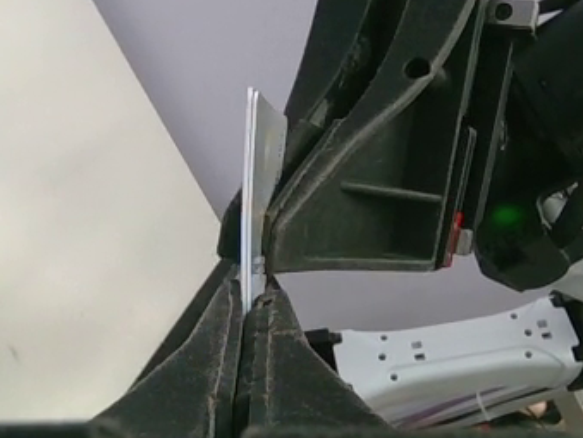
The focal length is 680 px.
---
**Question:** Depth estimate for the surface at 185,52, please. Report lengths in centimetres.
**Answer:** 78.5

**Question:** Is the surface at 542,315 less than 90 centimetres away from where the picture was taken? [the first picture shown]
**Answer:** Yes.

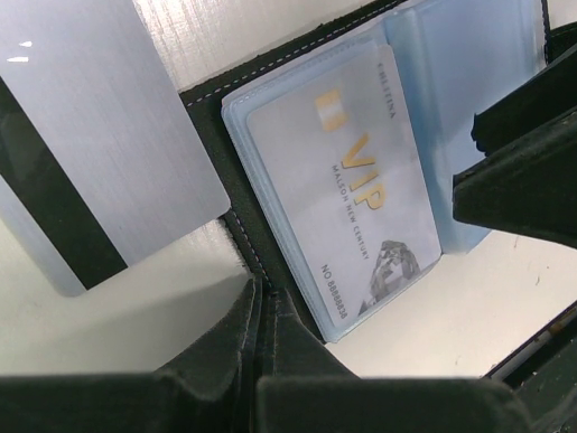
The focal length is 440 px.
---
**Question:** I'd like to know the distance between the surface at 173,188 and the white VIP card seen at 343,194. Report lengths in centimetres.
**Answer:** 5.5

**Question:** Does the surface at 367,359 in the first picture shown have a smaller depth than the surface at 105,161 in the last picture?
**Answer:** No.

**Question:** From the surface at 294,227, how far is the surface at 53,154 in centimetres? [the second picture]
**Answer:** 7.1

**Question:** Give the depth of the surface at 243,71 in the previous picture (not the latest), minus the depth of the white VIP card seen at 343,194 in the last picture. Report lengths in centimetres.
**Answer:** 63.2

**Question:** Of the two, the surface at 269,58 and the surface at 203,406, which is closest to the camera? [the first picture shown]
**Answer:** surface at 203,406

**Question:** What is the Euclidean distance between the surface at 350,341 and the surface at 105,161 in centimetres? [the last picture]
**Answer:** 11.6

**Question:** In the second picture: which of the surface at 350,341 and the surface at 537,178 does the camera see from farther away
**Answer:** surface at 350,341

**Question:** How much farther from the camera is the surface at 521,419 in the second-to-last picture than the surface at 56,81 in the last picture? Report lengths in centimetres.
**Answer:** 75.3

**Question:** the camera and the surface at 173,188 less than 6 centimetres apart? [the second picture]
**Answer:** No.

